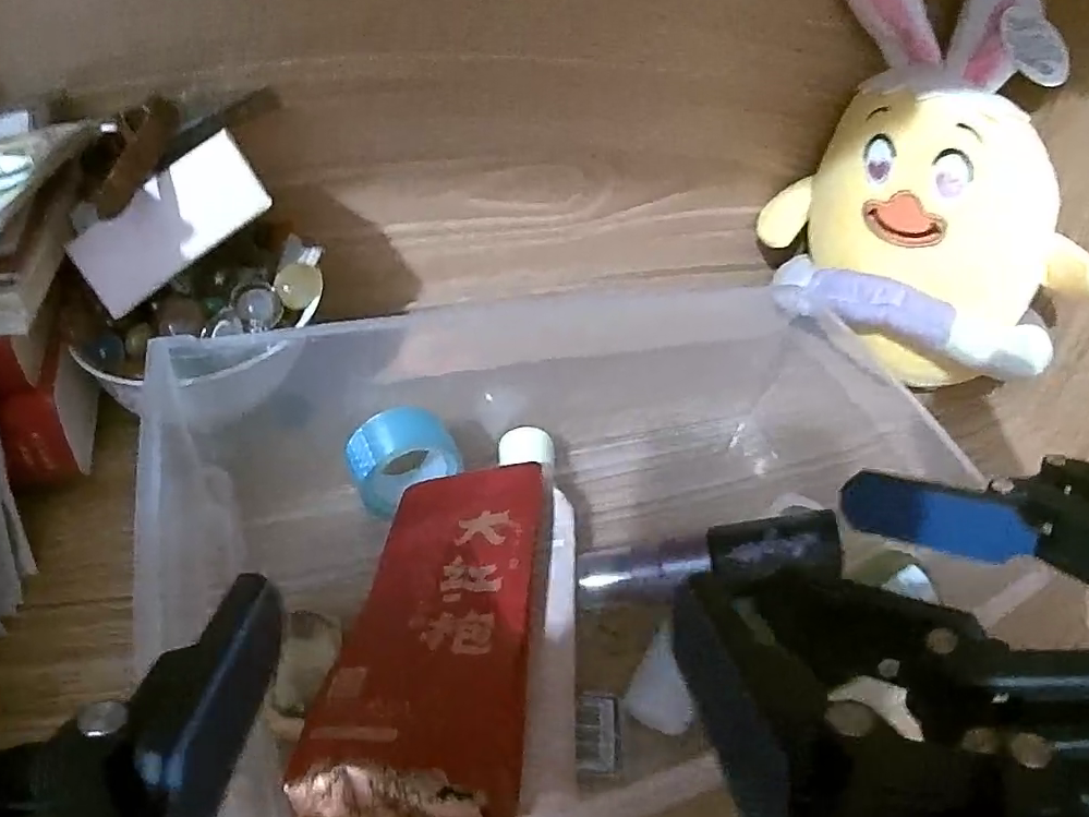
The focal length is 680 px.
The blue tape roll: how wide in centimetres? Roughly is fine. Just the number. 4
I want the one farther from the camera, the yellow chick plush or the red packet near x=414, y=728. yellow chick plush
